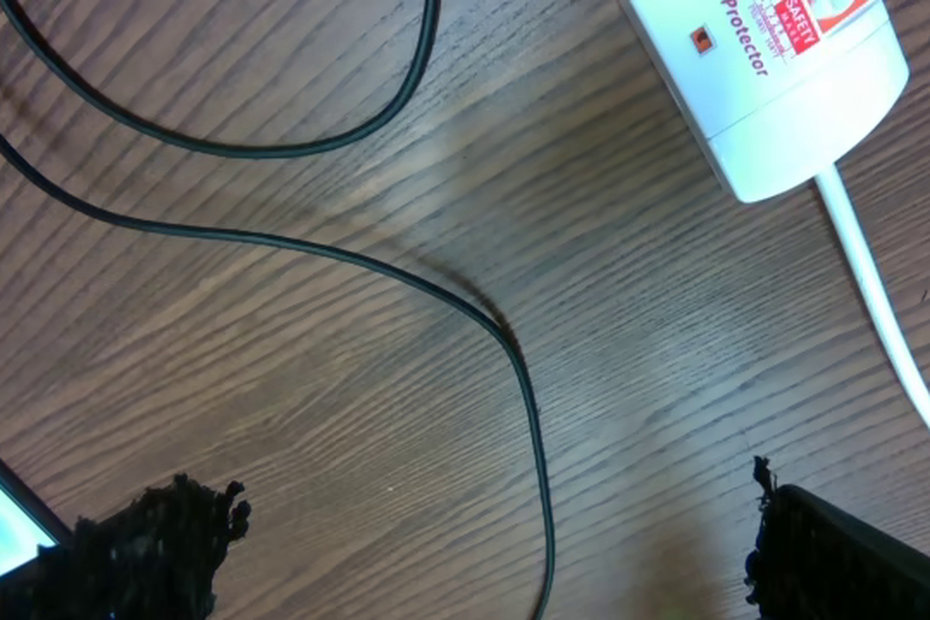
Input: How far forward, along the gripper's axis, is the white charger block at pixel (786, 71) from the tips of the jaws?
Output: About 12.1 cm.
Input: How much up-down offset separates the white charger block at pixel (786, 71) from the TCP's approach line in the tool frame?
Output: Offset is 6.6 cm up.
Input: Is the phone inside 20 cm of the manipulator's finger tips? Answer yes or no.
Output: no
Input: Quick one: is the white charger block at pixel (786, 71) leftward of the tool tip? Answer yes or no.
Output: no
